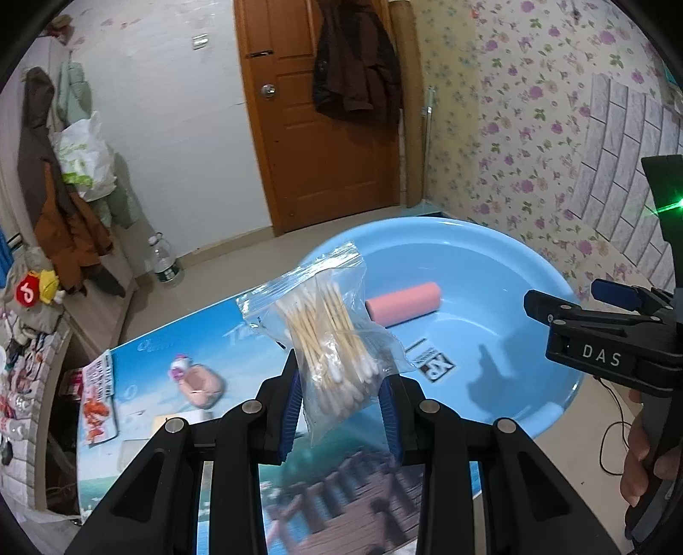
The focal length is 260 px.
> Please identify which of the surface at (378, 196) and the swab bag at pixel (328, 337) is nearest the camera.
the swab bag at pixel (328, 337)
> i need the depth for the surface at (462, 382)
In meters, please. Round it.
0.22 meters
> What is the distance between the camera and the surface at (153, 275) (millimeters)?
1376 millimeters
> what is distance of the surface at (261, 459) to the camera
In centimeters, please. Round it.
6 centimeters
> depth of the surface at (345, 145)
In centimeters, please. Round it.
140 centimeters
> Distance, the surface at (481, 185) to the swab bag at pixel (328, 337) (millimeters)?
1357 millimeters
